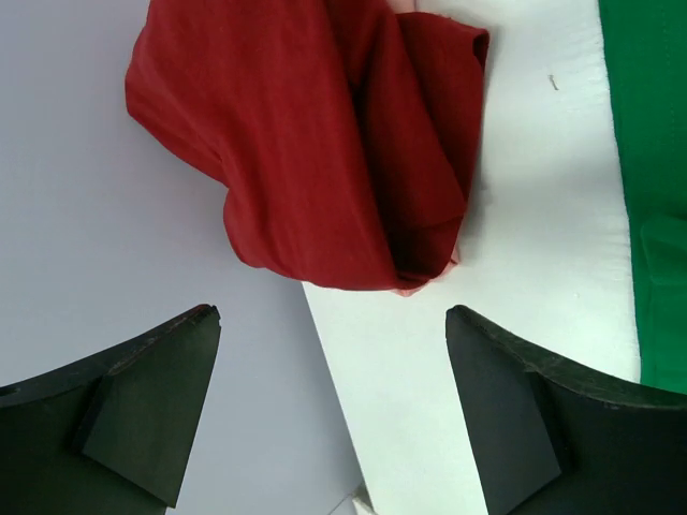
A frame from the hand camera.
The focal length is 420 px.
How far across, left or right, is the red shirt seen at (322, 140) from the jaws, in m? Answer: 0.005 m to the left or so.
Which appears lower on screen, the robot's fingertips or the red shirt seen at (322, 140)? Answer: In the frame, the robot's fingertips appear lower than the red shirt seen at (322, 140).
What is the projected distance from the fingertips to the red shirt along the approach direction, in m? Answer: 0.091 m more.
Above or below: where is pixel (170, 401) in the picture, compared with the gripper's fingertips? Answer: In the picture, pixel (170, 401) is below the gripper's fingertips.
